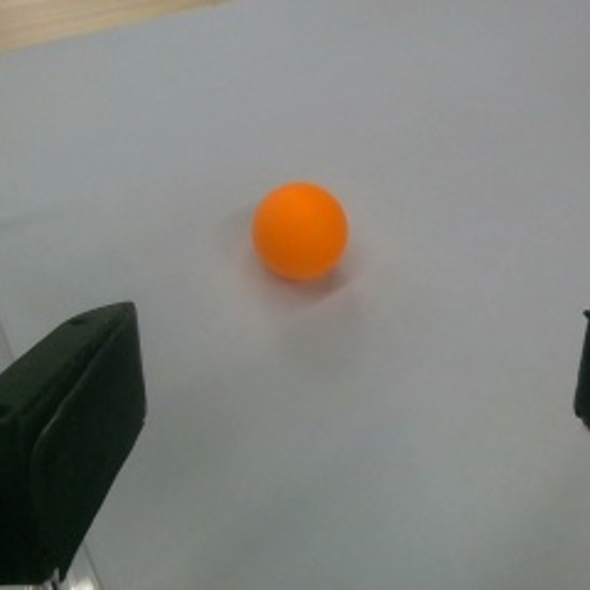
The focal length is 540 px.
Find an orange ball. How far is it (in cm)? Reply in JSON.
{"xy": [298, 217], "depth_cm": 20.8}
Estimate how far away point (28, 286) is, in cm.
21.4
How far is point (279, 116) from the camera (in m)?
0.292
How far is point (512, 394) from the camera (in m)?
0.214
